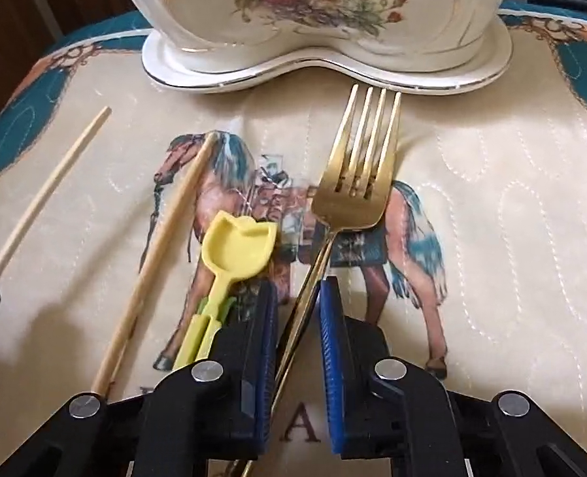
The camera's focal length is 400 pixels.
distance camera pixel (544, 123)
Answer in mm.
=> Roughly 152 mm
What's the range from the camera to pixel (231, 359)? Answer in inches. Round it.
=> Roughly 3 in
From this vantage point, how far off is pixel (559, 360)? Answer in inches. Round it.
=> Roughly 4 in
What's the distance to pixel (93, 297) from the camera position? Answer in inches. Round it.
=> Roughly 6 in
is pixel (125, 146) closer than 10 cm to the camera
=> No
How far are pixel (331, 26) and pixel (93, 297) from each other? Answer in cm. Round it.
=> Roughly 14 cm
